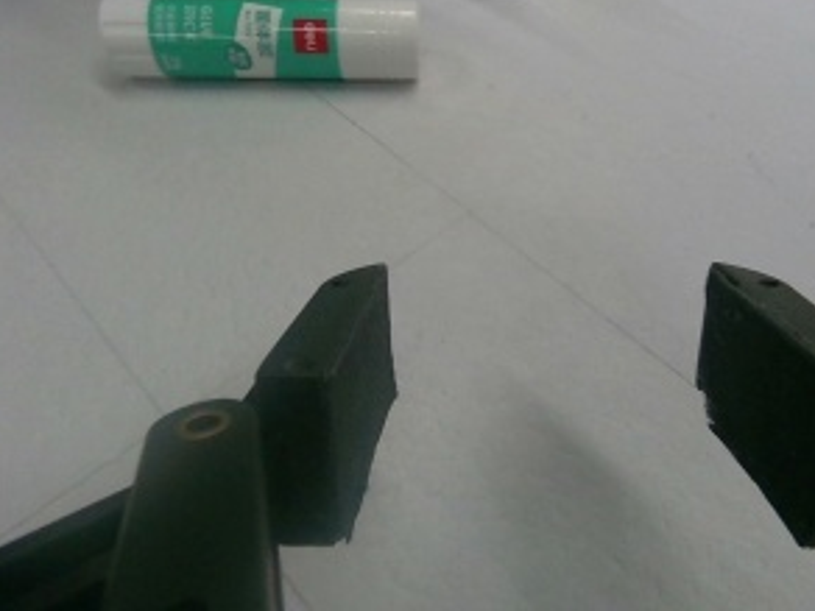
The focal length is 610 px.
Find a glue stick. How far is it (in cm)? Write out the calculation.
Pixel: (174, 34)
Endpoints: (101, 35), (416, 39)
Span in the image = √((416 − 101)² + (39 − 35)²) = 315 px
True span ≈ 9.5 cm
Depth = focal length × true span / span in the image = 610 × 9.5 / 315 = 18.4 cm
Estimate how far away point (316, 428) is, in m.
0.069
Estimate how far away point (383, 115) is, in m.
0.200
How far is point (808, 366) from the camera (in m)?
0.072
